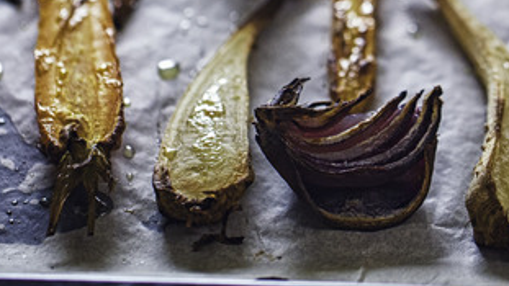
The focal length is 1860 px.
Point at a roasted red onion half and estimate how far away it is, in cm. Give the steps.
Location: (352, 154)
Edge pixels: (257, 136), (432, 169)
Apparent size = √((432 - 257)² + (169 - 136)²) = 178 px
True size ≈ 5.1 cm
Distance from the camera = focal length · true size / apparent size = 1860 · 5.1 / 178 = 53.3 cm
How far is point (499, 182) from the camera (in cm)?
53.3
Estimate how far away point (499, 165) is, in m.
0.539
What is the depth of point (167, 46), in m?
0.593
